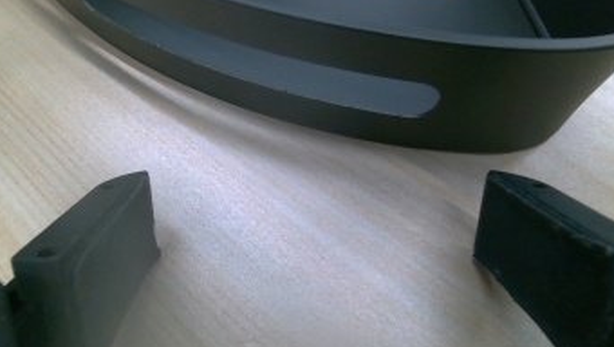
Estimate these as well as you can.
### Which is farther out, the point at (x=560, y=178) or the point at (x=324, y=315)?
point at (x=560, y=178)

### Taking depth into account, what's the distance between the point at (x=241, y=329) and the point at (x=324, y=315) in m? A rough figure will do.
0.02

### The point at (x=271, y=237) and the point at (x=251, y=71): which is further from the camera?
point at (x=251, y=71)

